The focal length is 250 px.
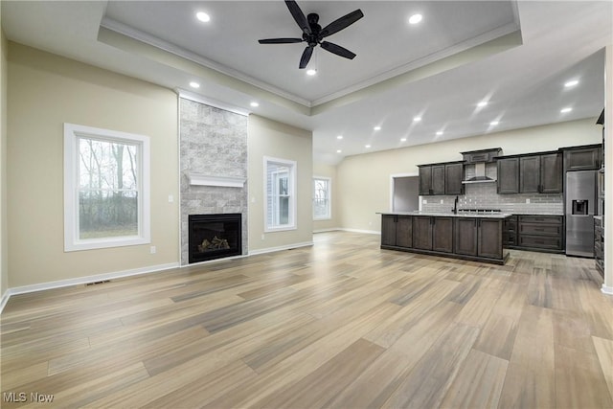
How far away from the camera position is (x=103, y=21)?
3.19 m

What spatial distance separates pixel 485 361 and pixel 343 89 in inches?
189

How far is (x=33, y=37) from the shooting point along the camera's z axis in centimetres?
313

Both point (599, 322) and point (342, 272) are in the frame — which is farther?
point (342, 272)

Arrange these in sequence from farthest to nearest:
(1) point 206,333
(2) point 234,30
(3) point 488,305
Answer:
(2) point 234,30, (3) point 488,305, (1) point 206,333

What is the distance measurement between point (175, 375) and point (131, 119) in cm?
401

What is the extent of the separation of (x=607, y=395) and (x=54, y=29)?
5953 mm

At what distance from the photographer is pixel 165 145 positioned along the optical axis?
4.48 metres

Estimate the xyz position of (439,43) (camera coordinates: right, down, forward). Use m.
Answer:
(1.90, -2.31, 3.63)

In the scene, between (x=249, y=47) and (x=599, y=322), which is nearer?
(x=599, y=322)

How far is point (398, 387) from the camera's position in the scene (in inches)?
62.4

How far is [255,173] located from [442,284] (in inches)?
166

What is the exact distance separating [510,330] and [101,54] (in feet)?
19.0

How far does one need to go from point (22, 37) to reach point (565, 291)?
24.9 feet

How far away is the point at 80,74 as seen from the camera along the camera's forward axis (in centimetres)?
366

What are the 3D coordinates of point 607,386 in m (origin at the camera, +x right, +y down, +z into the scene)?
(1.89, 1.14, 1.59)

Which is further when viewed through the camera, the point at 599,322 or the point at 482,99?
the point at 482,99

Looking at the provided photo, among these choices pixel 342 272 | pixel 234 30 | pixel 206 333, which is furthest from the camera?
pixel 342 272

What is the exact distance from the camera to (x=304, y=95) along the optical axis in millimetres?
5449

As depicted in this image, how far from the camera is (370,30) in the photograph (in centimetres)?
335

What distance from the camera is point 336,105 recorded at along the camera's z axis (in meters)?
5.34

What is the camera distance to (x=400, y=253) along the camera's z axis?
19.1ft

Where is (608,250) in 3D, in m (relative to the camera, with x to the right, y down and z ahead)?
(3.87, 0.59, 3.24)
